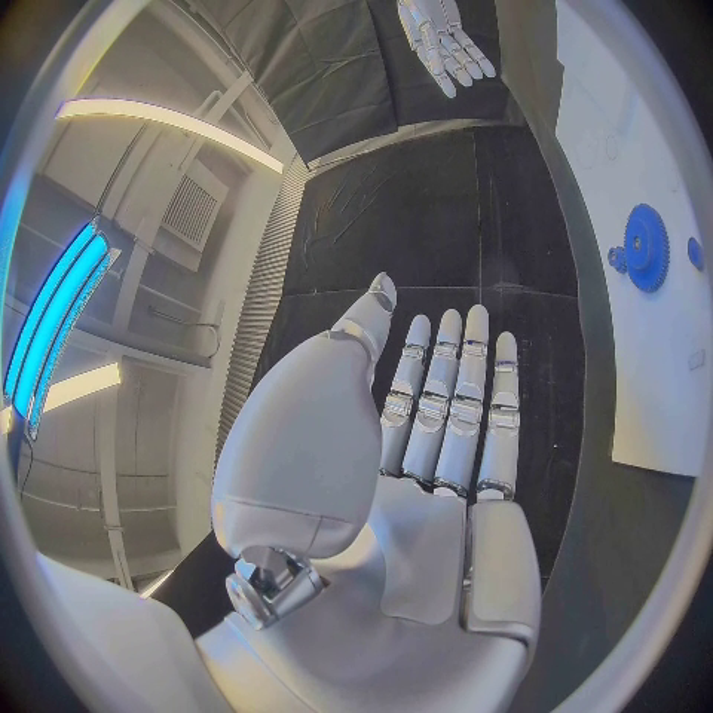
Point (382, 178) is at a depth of 36 inches.
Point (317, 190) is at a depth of 46 inches.
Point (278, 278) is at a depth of 46 inches.
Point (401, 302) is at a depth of 30 inches.
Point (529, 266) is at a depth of 22 inches.
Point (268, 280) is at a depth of 48 inches.
